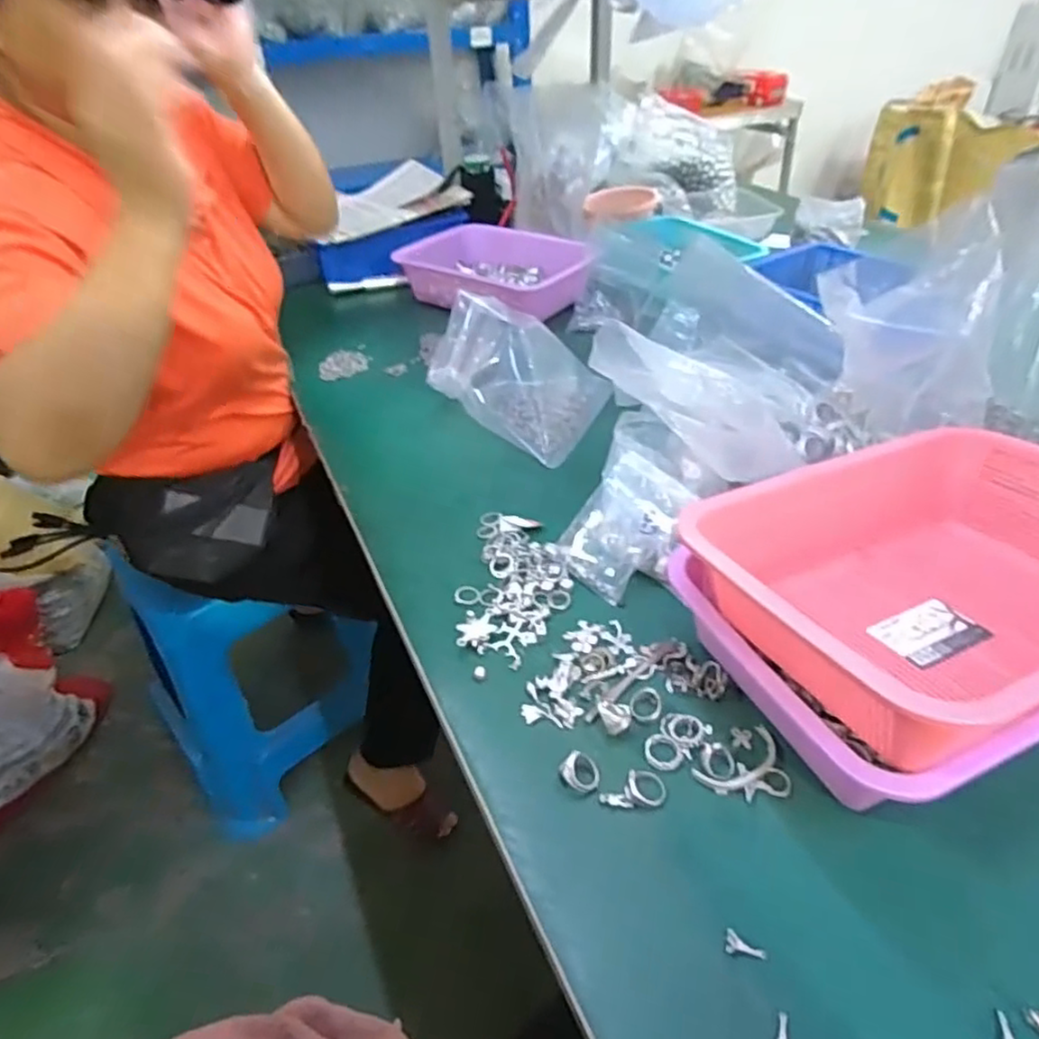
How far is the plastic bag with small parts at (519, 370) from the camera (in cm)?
79.4
